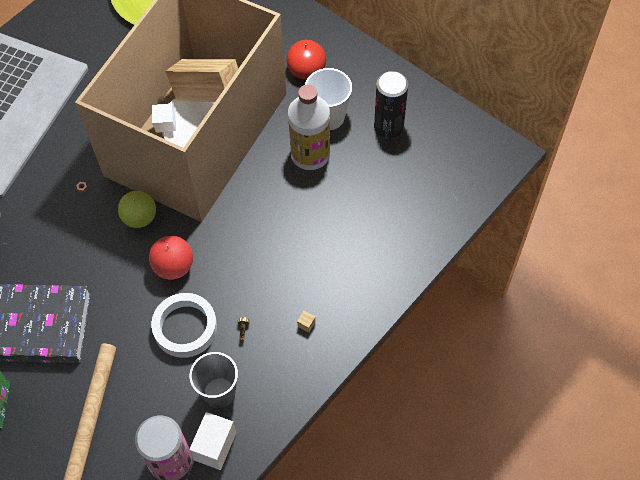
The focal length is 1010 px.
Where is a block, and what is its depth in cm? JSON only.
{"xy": [200, 78], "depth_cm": 171.7}
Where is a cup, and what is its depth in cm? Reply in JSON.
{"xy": [332, 92], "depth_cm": 179.6}
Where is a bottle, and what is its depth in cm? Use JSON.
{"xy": [309, 129], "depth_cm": 165.1}
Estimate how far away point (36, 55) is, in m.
1.87
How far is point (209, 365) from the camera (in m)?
1.54
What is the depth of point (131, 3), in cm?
193.3
